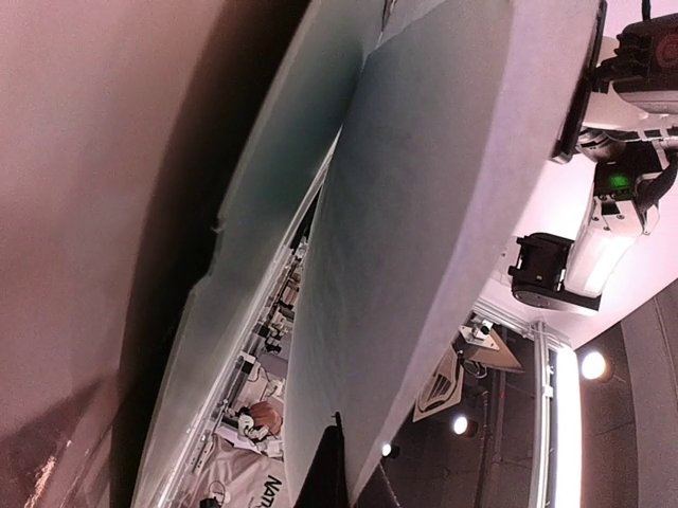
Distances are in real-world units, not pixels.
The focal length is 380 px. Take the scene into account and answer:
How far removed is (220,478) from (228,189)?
1224 mm

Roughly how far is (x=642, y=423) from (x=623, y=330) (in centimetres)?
78.3

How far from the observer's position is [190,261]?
0.262 ft

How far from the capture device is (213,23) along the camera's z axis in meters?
0.037

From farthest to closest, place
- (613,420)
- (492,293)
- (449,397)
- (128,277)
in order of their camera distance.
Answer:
(449,397), (613,420), (492,293), (128,277)

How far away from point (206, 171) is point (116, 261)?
0.98 inches

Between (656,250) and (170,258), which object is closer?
(170,258)

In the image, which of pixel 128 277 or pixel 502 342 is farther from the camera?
pixel 502 342

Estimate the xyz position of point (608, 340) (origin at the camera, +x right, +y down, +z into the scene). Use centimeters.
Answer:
(201.8, 64.3, 226.2)

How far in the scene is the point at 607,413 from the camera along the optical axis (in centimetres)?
191.8

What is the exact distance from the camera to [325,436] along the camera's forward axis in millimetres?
85

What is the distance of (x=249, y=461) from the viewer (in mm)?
1049

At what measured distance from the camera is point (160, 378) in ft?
0.322

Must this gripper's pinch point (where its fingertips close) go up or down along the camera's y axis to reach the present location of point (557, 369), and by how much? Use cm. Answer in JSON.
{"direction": "down", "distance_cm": 26.7}

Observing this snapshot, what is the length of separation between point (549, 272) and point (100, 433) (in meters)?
0.525

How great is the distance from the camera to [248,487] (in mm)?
1015

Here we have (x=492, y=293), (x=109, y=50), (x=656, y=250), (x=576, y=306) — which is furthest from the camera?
(x=492, y=293)

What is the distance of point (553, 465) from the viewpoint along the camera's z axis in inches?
26.07

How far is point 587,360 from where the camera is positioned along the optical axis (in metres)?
2.136

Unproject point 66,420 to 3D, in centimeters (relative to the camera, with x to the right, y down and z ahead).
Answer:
(-4.2, 2.6, 4.3)

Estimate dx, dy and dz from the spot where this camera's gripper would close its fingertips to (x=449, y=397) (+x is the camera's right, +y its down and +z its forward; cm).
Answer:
(112.9, 142.1, 346.8)

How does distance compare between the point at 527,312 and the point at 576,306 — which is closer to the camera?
the point at 576,306

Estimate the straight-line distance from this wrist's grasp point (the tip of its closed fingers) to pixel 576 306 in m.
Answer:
0.467

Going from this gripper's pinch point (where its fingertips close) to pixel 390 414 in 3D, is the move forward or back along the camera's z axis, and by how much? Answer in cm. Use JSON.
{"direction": "back", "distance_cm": 2.7}

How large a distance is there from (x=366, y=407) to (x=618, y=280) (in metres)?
1.043

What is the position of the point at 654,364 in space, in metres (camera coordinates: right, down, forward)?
(2.029, 0.710, 1.744)

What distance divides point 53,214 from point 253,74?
0.044m
